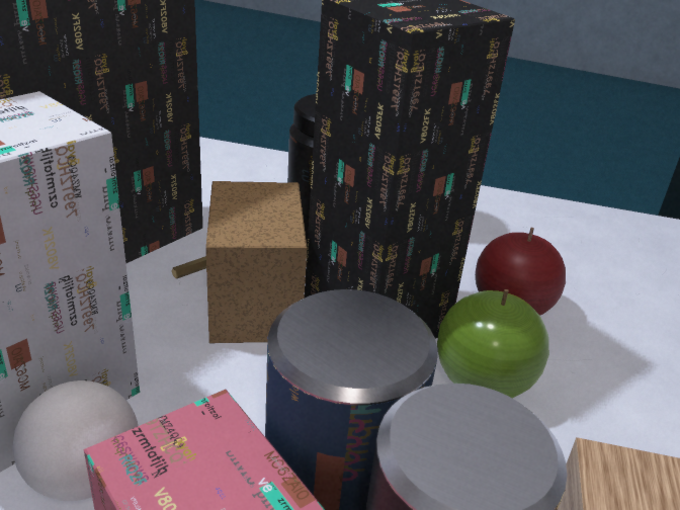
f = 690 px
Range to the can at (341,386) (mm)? 272 mm
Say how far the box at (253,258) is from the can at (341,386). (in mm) 164 mm
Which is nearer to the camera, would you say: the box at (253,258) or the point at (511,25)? The point at (511,25)
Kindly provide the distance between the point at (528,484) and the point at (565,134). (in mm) 2556 mm
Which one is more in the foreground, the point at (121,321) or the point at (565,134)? The point at (121,321)
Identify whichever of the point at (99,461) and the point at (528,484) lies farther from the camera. The point at (99,461)
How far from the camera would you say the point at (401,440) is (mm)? 235 mm
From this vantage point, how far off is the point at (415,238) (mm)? 402 mm
